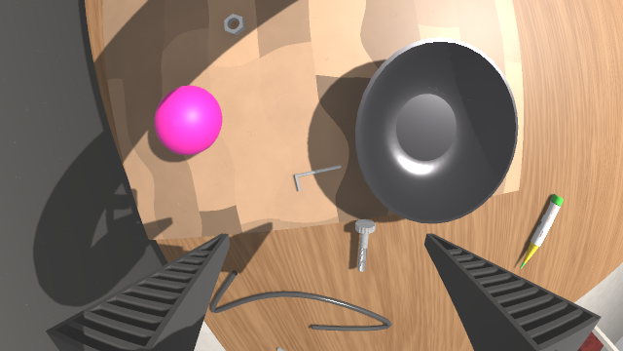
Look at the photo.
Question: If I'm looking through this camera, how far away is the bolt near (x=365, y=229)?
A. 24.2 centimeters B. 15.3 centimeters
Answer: A

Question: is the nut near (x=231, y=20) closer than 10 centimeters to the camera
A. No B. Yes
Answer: A

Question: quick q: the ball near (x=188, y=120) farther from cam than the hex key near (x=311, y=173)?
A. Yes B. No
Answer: B

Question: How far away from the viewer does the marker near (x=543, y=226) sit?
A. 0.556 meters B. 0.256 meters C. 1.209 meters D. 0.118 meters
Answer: B

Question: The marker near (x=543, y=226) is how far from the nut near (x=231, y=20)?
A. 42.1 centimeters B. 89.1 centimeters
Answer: A

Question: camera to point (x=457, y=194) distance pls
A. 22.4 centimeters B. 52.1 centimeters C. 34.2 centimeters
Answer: A

